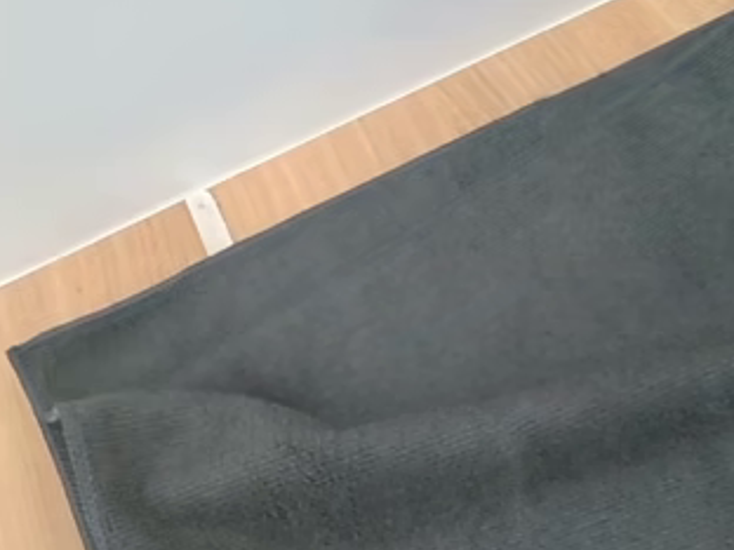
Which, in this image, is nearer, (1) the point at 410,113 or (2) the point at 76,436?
(2) the point at 76,436

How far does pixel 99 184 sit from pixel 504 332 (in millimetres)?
169

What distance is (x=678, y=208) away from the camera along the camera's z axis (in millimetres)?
336

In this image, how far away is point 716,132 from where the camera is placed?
0.346 m

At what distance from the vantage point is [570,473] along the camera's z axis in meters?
0.302

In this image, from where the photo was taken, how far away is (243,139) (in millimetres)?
380

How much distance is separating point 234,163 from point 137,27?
86mm

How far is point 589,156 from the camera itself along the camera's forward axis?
35.4 centimetres

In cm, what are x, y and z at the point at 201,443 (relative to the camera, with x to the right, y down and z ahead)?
(-5.5, 5.6, 30.3)

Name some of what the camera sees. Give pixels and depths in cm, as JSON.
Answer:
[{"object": "towel", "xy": [655, 396], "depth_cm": 30.3}]

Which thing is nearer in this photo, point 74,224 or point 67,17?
point 67,17

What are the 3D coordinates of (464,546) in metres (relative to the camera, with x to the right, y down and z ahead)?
(0.033, 0.091, 0.298)

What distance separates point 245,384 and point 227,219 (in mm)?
76

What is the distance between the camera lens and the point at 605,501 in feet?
0.969

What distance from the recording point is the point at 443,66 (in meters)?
0.387

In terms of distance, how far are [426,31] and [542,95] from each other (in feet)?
0.175

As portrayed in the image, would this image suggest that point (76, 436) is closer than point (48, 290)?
Yes

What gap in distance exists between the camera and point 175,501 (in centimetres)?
30.4
